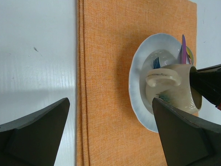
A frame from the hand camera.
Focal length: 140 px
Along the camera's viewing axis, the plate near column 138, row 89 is 10.4 in out.
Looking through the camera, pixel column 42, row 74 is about 8.3 in away.
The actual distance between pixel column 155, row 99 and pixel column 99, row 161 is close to 6.9 in.
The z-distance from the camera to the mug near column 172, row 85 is 9.5 in.
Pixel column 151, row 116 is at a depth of 11.1 in.
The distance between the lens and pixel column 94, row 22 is 9.4 in.
